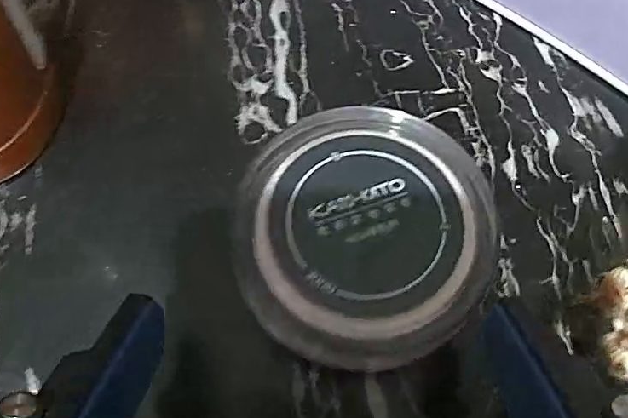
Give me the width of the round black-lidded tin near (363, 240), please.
Roughly 0.066 meters
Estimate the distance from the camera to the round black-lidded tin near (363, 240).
Roughly 0.121 meters
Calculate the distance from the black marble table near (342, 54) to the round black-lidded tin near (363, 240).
Roughly 0.087 meters
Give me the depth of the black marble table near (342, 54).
Roughly 0.188 meters
